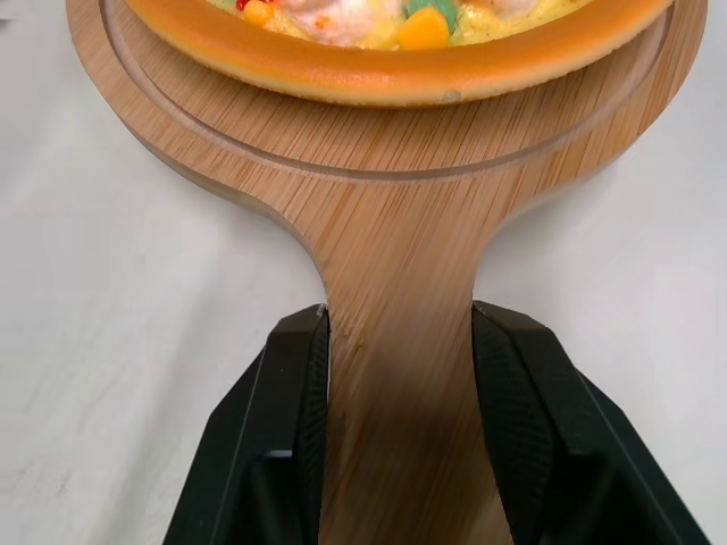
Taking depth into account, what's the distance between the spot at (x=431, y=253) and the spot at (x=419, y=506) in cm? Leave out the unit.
5.1
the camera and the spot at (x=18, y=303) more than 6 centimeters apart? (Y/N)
Y.
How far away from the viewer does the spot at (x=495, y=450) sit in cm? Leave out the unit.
7.8
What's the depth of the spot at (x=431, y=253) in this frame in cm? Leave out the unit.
9.8
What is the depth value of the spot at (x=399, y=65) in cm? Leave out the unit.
8.9
